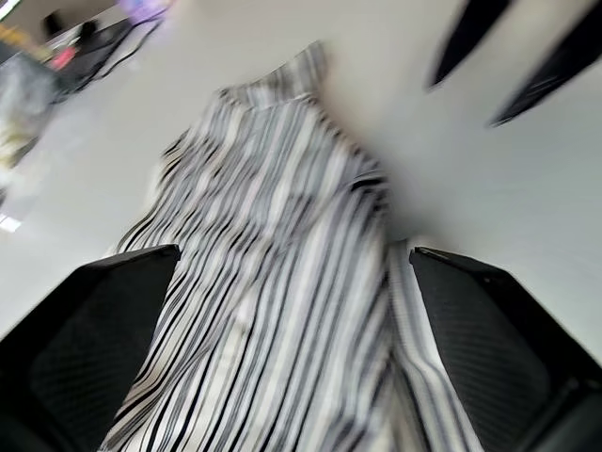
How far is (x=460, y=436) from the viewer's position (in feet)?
0.420

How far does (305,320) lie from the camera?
179 millimetres

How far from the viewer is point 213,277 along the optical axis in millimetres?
237

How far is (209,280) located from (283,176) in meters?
0.108

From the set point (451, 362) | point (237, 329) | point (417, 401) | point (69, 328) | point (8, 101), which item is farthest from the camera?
point (8, 101)

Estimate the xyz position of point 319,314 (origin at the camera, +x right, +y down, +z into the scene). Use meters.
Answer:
(0.010, 0.045, 0.177)

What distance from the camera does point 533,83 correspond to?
129 millimetres

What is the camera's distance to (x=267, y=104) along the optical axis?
0.303 m

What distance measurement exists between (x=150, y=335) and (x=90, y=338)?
0.96 inches

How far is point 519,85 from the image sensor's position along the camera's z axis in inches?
7.69

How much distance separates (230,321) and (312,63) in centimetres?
27.3

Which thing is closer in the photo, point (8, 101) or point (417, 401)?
point (417, 401)

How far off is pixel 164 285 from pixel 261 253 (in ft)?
0.443

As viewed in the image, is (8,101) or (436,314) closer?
(436,314)

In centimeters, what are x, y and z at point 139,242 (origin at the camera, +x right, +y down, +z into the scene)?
(-17.2, 0.1, 30.1)

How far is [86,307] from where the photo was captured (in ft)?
0.186

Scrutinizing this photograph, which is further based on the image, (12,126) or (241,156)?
(12,126)

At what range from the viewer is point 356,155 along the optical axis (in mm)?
221

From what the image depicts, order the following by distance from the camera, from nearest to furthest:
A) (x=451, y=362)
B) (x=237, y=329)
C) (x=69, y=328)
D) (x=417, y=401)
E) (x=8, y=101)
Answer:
(x=69, y=328) → (x=451, y=362) → (x=417, y=401) → (x=237, y=329) → (x=8, y=101)

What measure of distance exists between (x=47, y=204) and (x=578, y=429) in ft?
2.041

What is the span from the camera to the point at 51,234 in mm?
405

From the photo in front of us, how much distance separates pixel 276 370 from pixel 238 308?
0.054 meters

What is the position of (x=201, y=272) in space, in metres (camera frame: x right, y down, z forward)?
(-0.087, 0.027, 0.245)
